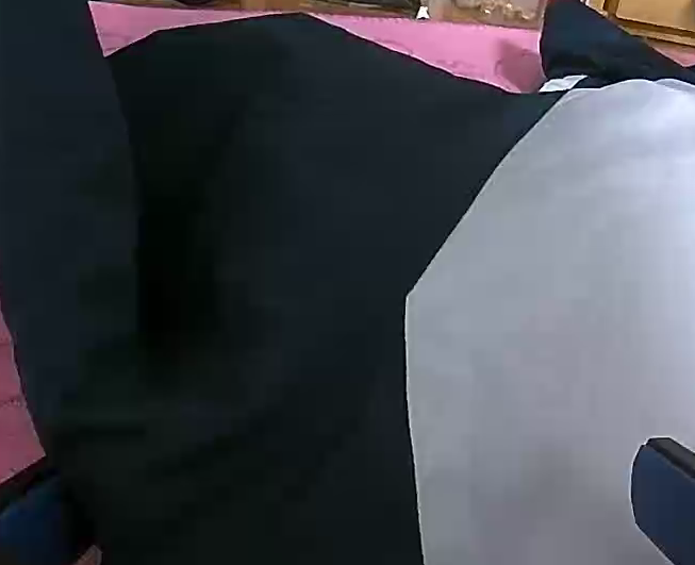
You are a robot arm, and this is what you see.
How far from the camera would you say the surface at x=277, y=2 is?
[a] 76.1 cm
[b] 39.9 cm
[b]
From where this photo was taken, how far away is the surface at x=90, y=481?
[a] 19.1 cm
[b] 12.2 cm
[b]
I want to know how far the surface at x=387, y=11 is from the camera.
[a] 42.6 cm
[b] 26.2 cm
[a]
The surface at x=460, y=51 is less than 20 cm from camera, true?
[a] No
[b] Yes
[a]
